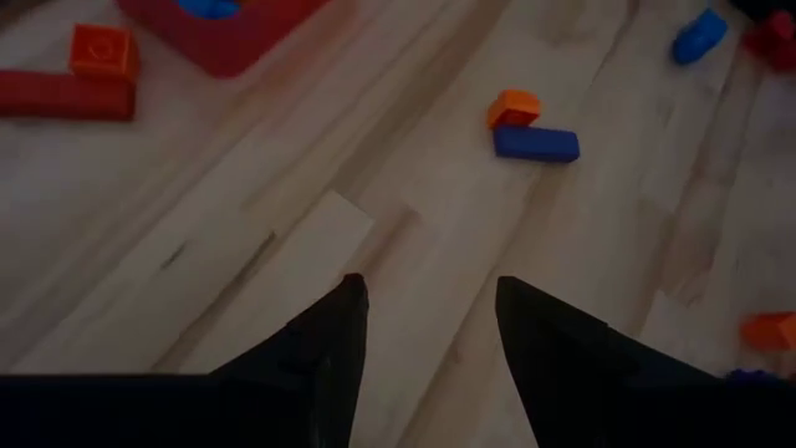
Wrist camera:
Poking the red block near x=47, y=95 so it drifts toward the long blue block near x=531, y=143: right or left side, as the camera sees it? Left.
After rotating the image 180 degrees, does the red block near x=47, y=95 appear to the left of the small orange block near x=515, y=110? No.
Is the long blue block near x=531, y=143's pixel x-coordinate greater than half the image width? Yes.
